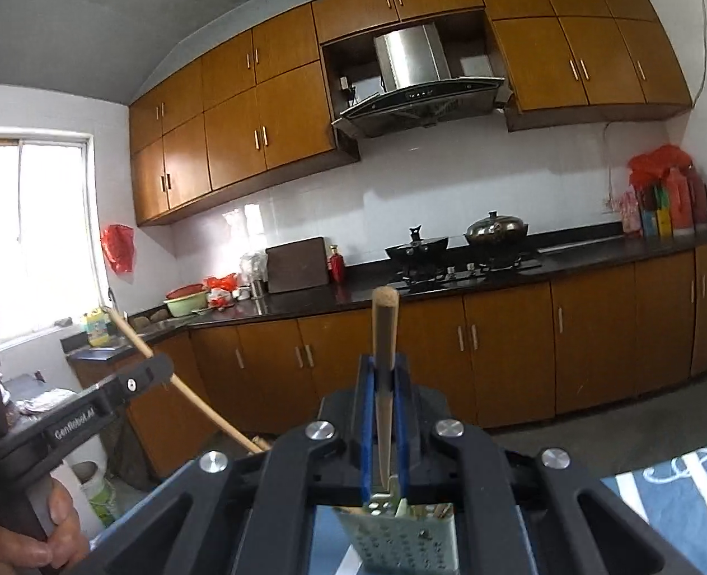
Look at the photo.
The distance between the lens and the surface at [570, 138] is 153.0 cm.
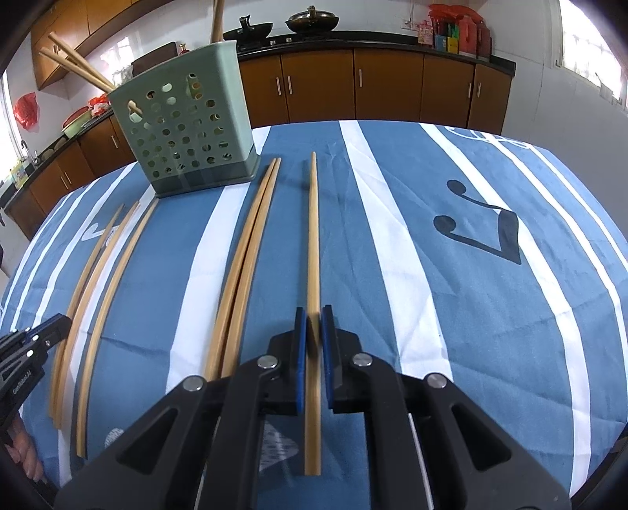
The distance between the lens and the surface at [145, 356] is 11.8 cm.
